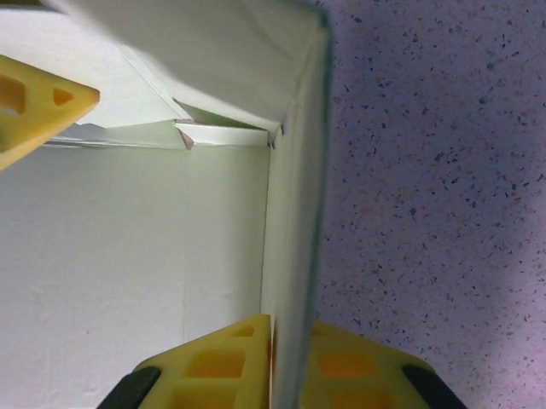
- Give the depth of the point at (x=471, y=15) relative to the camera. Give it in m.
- Estimated at 0.166 metres.
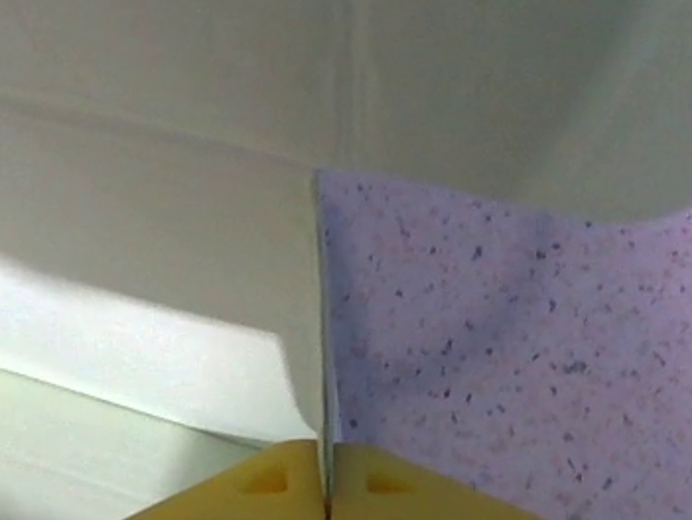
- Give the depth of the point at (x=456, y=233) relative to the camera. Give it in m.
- Estimated at 0.259 metres.
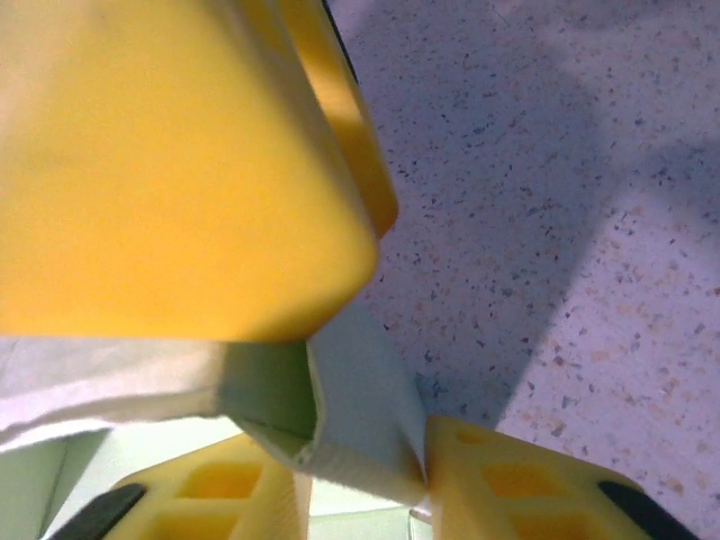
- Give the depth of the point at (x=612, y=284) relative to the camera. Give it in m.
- Estimated at 0.141 metres.
